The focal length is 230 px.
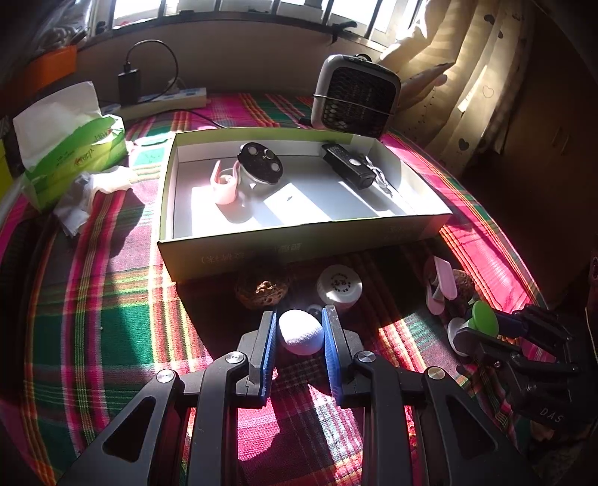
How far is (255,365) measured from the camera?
0.245 ft

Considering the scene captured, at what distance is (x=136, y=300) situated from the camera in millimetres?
114

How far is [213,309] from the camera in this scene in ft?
0.41

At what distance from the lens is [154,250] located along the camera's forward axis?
0.14 meters

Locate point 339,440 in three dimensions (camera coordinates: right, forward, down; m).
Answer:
(0.022, 0.091, 0.098)

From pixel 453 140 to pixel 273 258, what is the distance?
935mm

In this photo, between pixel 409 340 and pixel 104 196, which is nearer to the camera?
pixel 409 340

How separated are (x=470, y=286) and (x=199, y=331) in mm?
196

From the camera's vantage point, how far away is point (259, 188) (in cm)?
19.8

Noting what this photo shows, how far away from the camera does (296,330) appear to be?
105 millimetres

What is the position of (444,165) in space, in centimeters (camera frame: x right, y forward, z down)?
(60.9, 77.0, -36.9)

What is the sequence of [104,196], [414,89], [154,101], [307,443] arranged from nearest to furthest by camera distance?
[307,443] < [104,196] < [154,101] < [414,89]

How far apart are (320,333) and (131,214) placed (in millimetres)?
171

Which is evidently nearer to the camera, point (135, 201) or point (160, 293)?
point (160, 293)

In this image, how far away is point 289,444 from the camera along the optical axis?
0.285ft

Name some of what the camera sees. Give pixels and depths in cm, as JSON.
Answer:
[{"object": "plaid cloth", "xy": [113, 298], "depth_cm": 11.0}]

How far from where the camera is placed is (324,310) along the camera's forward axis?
115 millimetres

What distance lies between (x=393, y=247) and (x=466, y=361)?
0.388 feet
